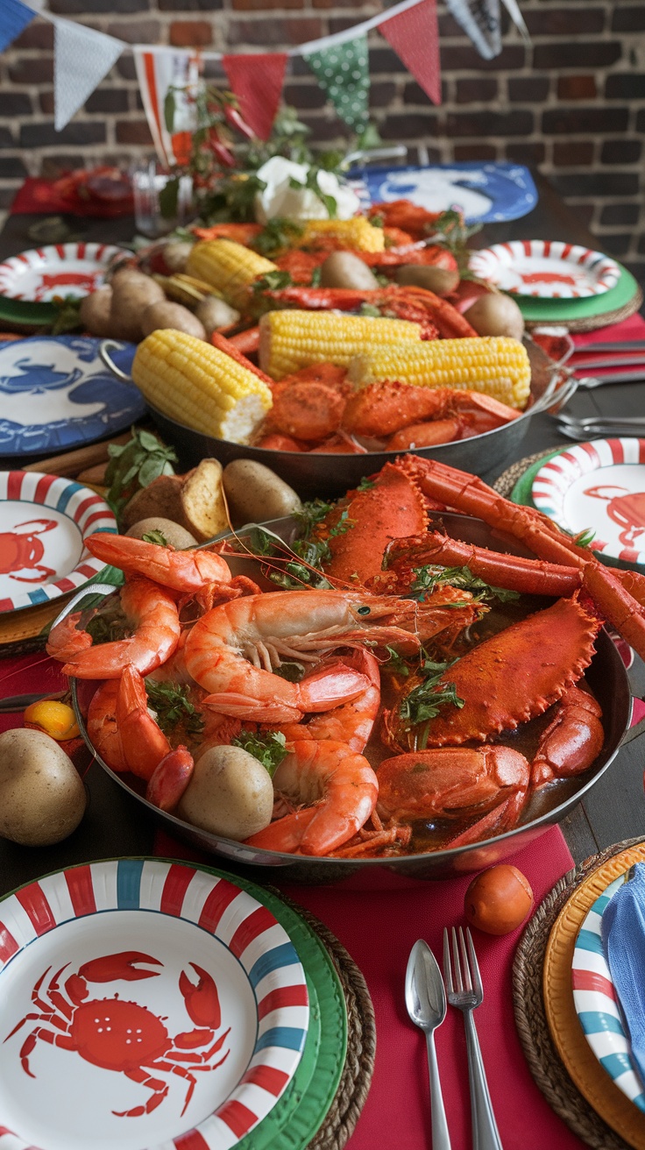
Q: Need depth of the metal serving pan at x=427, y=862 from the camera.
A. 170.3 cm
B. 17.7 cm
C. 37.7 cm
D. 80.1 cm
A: D.
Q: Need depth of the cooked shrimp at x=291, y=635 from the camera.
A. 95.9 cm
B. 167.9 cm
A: A.
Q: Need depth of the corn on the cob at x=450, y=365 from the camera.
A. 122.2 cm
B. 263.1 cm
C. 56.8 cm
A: A.
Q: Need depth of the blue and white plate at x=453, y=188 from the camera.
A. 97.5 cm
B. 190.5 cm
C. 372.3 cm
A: B.
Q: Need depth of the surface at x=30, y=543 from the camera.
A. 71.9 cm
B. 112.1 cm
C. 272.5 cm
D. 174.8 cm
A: B.
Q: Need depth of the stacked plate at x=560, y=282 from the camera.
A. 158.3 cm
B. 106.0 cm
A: A.
